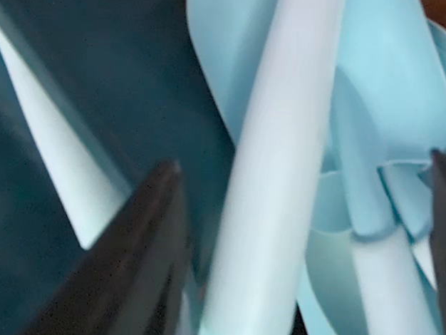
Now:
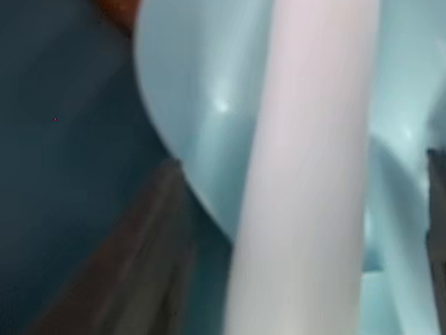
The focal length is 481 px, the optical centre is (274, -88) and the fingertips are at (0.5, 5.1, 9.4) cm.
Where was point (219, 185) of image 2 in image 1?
[232, 92]
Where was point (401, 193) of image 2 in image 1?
[357, 106]
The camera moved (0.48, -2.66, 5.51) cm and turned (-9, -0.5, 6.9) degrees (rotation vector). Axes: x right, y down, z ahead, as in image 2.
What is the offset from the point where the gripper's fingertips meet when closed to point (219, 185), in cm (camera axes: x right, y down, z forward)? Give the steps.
Match in image 1: (232, 92)
Lens distortion: small
Without the rotation = (232, 92) rotated by (9, 0.5, -6.9) degrees = (255, 13)
Disparity in y = 13 - 185 = -172 px
Pixels from centre = 13 - (-88) = 101 px
Depth = (focal length × move down - pixels from centre × move ahead) / disparity = (481 × (-2.66) - 101 × 5.51) / (-172) = (-1279.46 - 556.51) / (-172) = -1835.97 / (-172) = 10.7 cm
Right of the camera ≈ -1.2 cm
Down from the camera ≈ 5.7 cm
Offset = (right, down, depth) - fingertips = (-1.2, 5.7, 10.7) - (0.5, 5.1, 9.4) = (-1.7, 0.6, 1.3) cm
Between the fingers? maybe
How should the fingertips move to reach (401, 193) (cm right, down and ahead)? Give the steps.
Match in image 1: (357, 106)
Lens distortion: small
Without the rotation = (357, 106) rotated by (9, 0.5, -6.9) degrees = (375, 12)
Disparity in y = 12 - 193 = -181 px
Pixels from centre = 12 - (-88) = 100 px
Depth = (focal length × move down - pixels from centre × move ahead) / disparity = (481 × (-2.66) - 100 × 5.51) / (-181) = (-1279.46 - 551) / (-181) = -1830.46 / (-181) = 10.1 cm
Right of the camera ≈ 2.7 cm
Down from the camera ≈ 5.5 cm
Offset = (right, down, depth) - fingertips = (2.7, 5.5, 10.1) - (0.5, 5.1, 9.4) = (2.2, 0.4, 0.7) cm
Between the fingers? maybe
